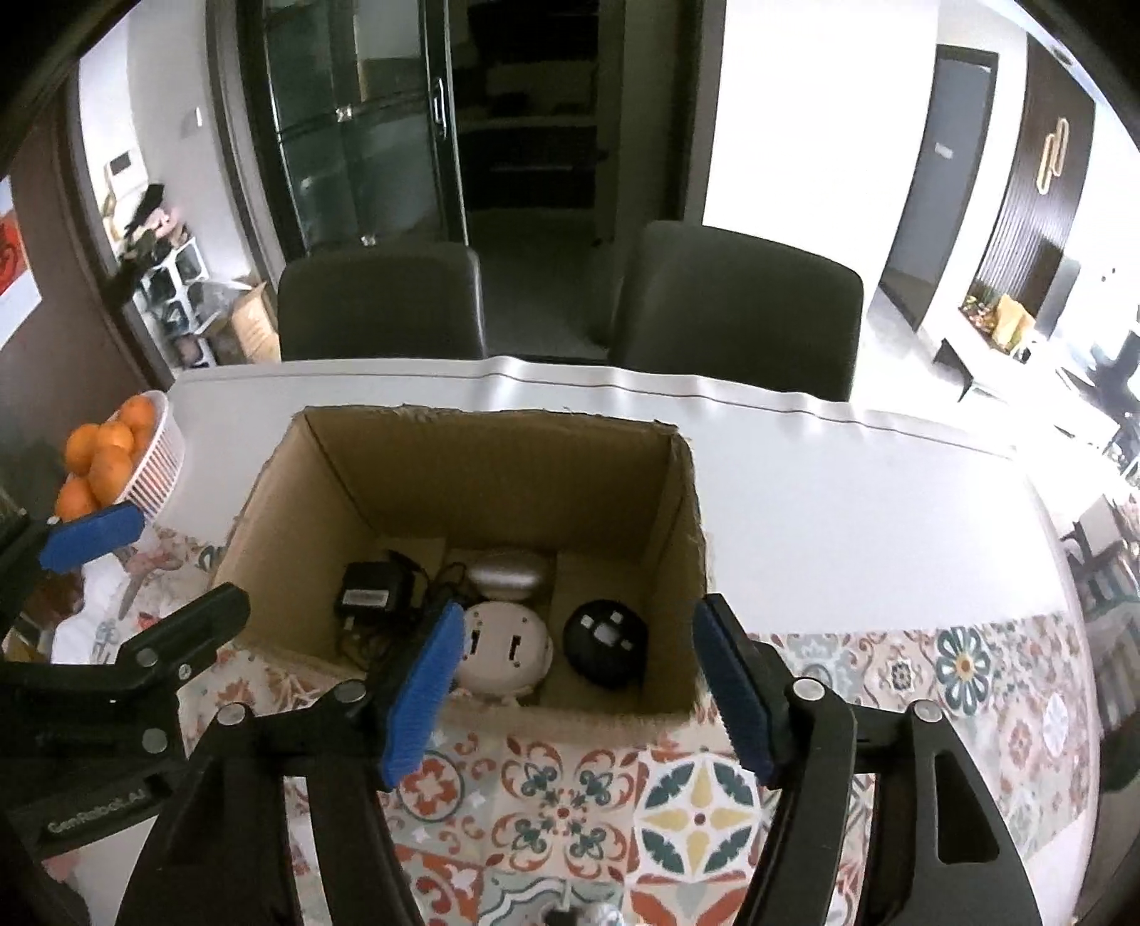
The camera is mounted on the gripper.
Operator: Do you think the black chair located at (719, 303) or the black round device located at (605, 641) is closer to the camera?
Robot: black round device
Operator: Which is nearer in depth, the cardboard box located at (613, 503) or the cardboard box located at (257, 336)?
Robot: cardboard box located at (613, 503)
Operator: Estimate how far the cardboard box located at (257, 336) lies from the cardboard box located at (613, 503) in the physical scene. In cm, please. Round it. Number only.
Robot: 180
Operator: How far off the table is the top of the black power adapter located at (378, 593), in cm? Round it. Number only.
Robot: 5
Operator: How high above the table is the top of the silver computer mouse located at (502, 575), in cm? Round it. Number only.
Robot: 4
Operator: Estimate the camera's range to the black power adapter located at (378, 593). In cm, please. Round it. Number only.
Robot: 28
